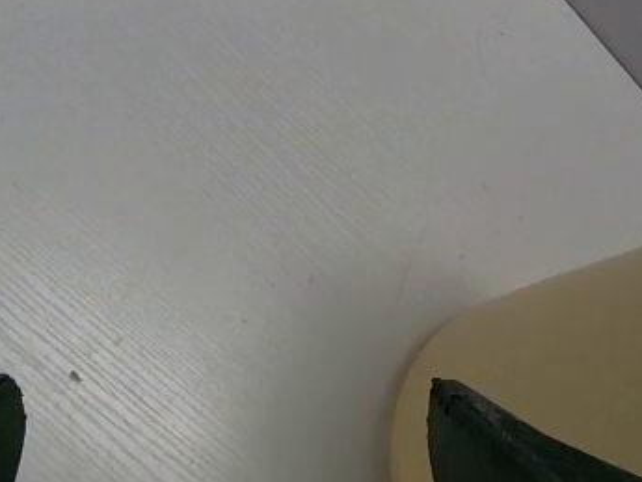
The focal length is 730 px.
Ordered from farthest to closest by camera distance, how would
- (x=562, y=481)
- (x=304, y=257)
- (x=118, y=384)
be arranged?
(x=304, y=257), (x=118, y=384), (x=562, y=481)

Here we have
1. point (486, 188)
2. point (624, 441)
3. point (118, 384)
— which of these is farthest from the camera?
point (486, 188)

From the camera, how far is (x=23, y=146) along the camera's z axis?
38.0cm

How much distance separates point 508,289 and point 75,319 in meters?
0.299

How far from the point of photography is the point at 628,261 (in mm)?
341

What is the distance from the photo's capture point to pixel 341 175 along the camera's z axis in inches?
18.74

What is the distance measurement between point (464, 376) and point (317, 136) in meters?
0.179

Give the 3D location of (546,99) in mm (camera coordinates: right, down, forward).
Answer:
(171, -107, 590)

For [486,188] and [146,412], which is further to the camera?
[486,188]

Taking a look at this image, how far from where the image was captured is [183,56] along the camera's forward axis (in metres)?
0.442

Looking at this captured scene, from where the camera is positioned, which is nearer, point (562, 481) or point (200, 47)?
point (562, 481)

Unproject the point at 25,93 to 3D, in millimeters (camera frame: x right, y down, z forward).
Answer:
(-159, -79, 388)

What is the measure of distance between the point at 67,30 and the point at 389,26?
22.6 centimetres

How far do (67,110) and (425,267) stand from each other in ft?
0.798

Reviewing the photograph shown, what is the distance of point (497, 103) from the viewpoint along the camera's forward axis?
56.2 cm

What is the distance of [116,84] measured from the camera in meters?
0.416

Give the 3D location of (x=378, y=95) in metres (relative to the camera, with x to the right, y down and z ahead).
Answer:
(0.038, -0.096, 0.509)

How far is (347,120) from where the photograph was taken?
0.490 meters

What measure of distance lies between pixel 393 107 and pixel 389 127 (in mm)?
16

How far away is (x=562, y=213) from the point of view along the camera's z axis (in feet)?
1.859

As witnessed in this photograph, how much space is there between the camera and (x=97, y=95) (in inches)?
16.08

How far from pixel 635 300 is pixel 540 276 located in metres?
0.235
